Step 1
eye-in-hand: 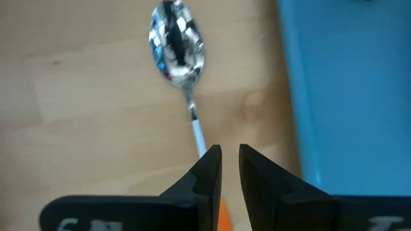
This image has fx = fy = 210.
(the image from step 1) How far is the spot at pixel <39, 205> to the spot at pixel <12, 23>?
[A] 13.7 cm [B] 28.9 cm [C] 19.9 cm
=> [A]
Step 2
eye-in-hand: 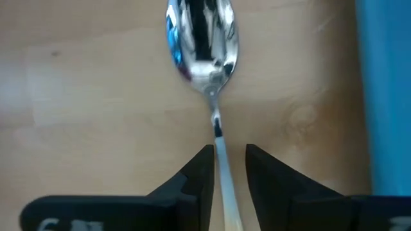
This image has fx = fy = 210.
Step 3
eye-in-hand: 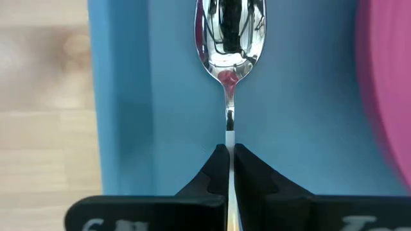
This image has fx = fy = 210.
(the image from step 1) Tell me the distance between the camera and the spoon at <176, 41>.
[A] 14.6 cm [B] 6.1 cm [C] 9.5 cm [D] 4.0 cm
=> [A]
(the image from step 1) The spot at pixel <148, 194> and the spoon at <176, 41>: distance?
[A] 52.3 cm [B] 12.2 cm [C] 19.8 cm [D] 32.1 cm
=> [B]
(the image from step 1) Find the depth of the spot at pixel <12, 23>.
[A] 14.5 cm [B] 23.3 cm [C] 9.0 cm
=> [A]
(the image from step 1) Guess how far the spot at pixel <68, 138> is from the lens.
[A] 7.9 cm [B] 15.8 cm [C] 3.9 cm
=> [B]
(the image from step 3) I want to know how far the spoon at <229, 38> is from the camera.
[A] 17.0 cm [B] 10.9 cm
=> [B]
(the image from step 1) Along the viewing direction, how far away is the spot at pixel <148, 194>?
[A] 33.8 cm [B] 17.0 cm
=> [B]
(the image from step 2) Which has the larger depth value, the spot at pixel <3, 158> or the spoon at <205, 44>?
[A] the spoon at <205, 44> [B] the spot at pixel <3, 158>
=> [B]
